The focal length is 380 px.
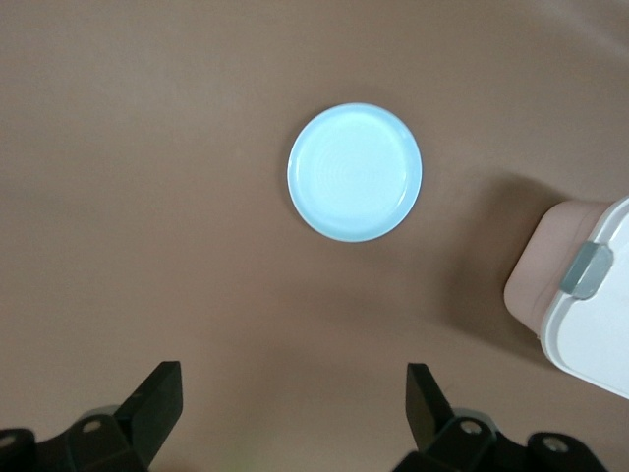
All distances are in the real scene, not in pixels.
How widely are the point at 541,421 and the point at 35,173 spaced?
2.866ft

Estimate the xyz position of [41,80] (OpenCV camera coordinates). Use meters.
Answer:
(-0.350, -0.203, 0.480)

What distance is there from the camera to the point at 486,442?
98 mm

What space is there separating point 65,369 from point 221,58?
0.500 meters

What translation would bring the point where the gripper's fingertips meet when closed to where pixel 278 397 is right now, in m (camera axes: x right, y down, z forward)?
(-0.051, 0.187, 0.436)

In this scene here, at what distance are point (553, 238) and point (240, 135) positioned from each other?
1.477 ft

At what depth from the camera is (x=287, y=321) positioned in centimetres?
57.5

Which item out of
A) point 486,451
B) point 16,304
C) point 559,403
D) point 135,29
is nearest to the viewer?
point 486,451

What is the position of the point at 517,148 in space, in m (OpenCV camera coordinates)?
(0.292, -0.133, 0.553)

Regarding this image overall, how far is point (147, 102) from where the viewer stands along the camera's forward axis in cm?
49.6

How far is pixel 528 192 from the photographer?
568 mm

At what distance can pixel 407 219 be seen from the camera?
1.839 ft

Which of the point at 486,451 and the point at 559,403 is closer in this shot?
the point at 486,451

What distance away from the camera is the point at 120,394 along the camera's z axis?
576 mm

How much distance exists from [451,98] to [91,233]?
1.753 ft

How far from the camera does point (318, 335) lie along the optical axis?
1.919 ft

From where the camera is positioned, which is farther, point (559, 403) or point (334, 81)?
point (559, 403)

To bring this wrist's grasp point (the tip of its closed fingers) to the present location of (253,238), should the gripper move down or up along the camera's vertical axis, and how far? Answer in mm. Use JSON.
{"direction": "up", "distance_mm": 65}

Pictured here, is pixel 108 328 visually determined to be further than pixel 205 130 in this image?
Yes

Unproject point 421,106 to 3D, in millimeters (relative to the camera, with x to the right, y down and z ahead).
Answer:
(144, -186, 529)

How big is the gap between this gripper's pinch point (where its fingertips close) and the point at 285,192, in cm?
39.5

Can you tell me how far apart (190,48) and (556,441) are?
0.541 metres

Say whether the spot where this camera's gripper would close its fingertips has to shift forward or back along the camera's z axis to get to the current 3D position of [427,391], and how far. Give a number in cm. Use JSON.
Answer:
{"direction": "back", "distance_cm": 3.8}

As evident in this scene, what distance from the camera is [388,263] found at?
0.571 m

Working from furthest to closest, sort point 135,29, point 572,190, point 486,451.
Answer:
point 572,190 → point 135,29 → point 486,451

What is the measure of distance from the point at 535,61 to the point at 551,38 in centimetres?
3.6

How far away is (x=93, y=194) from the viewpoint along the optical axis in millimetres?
513
